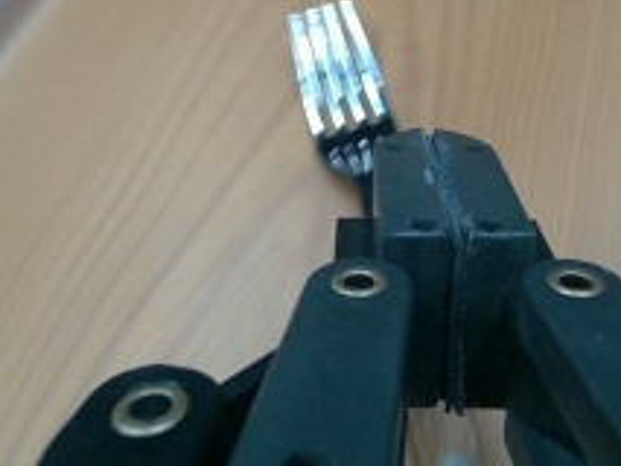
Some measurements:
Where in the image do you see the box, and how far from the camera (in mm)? not in frame
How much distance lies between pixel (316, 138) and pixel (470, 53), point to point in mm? 56
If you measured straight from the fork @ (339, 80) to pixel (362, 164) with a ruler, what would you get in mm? 29
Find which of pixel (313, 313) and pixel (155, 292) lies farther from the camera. pixel (155, 292)
